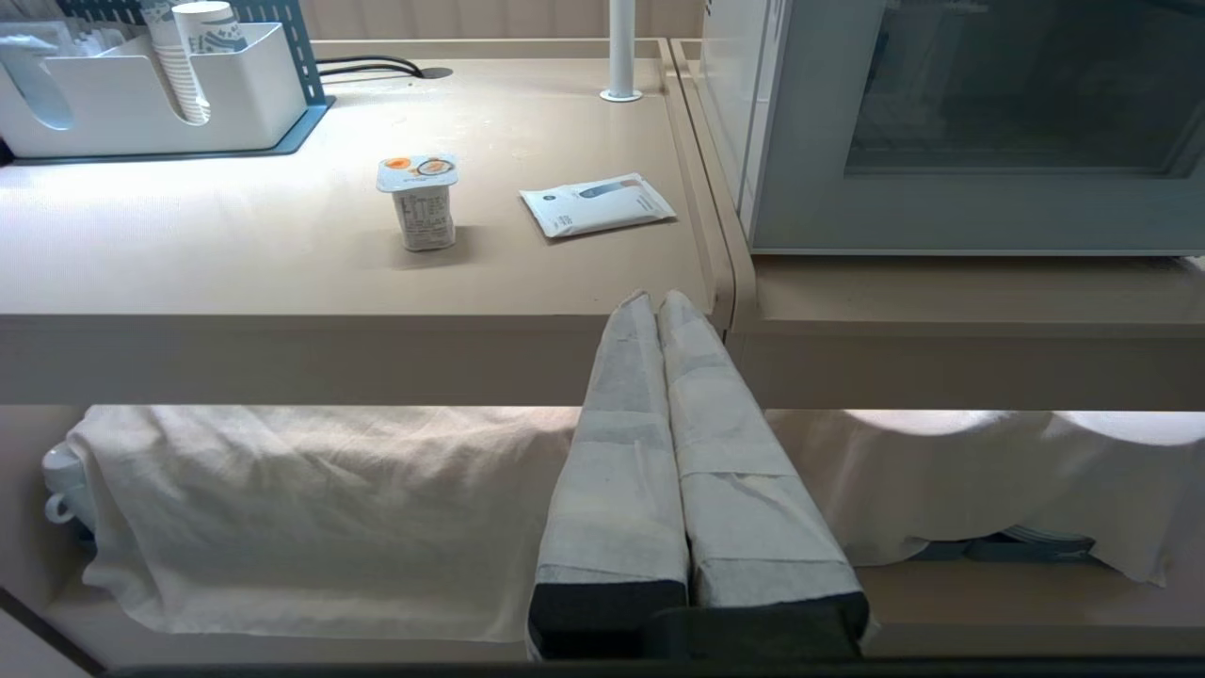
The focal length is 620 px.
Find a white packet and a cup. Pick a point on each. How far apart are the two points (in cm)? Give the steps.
White packet: pixel (613, 203), depth ≈ 57.3 cm
Cup: pixel (219, 36), depth ≈ 62.5 cm
Offset in the image plane ≈ 44.4 cm
Depth offset = 62.5 − 57.3 = 5.2 cm
Distance = √(offset in the image plane² + depth offset²) = √(44.4² + 5.2²) = 44.7 cm
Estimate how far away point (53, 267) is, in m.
0.506
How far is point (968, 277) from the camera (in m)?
0.490
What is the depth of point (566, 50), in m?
0.972
